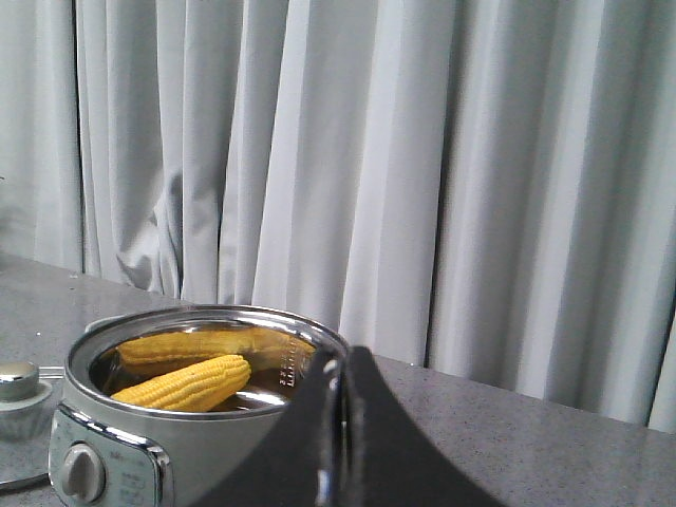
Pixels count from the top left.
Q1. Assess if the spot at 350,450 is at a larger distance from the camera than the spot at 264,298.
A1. No.

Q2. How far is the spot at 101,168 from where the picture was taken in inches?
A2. 41 inches.

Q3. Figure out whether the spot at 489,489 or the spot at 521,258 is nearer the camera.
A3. The spot at 489,489.

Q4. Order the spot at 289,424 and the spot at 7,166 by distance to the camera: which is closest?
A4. The spot at 289,424.

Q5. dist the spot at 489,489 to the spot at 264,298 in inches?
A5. 20 inches.

